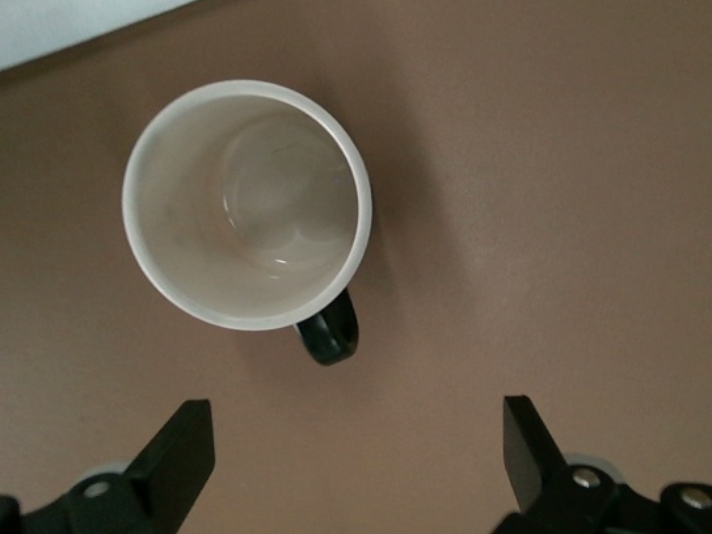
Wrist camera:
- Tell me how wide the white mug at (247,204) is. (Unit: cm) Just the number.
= 9.6
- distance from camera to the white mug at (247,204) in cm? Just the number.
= 27.7
